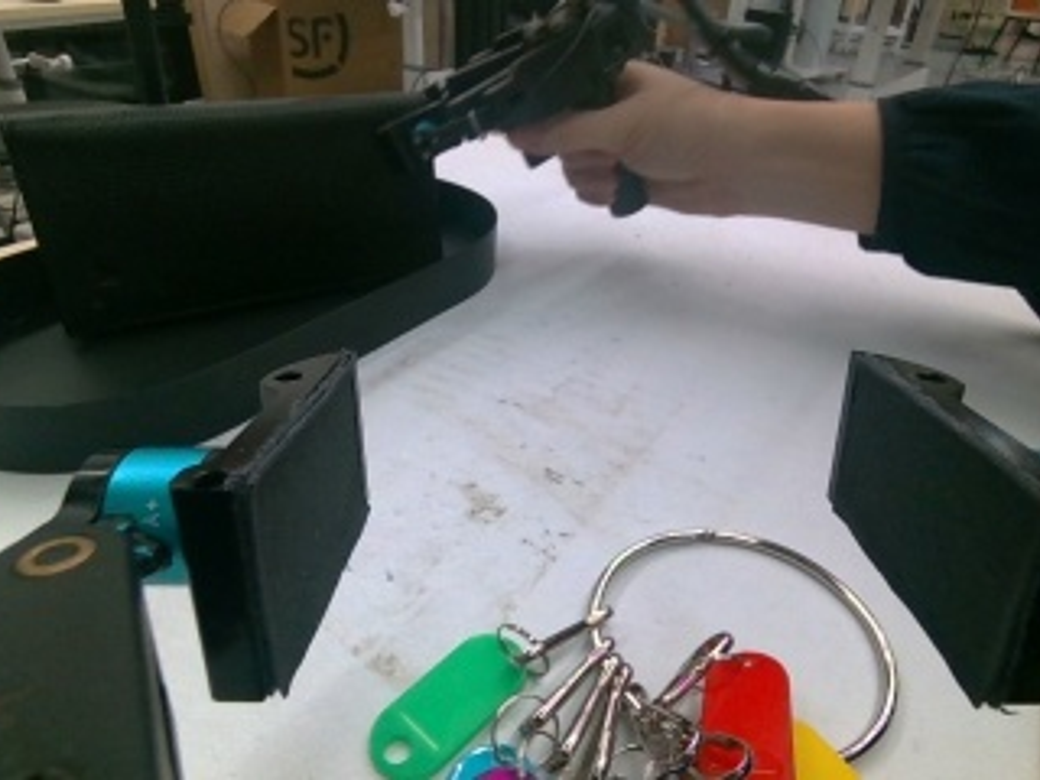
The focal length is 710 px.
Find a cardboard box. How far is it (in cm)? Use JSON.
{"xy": [281, 47], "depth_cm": 230.2}
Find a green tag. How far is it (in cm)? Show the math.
Pixel: (427, 723)
Endpoints: (417, 682), (472, 737)
Span in the image = √((472 − 417)² + (737 − 682)²) = 78 px
True span ≈ 2.1 cm
Distance = focal length × true span ÷ span in the image = 710 × 2.1 ÷ 78 = 19.1 cm
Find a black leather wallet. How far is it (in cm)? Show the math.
Pixel: (212, 206)
Endpoints: (32, 229), (403, 164)
Span in the image = √((403 − 32)² + (229 − 164)²) = 377 px
True span ≈ 17.5 cm
Distance = focal length × true span ÷ span in the image = 710 × 17.5 ÷ 377 = 33.0 cm
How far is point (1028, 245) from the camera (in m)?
0.328
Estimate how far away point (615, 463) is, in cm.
27.5
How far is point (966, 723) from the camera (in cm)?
19.1
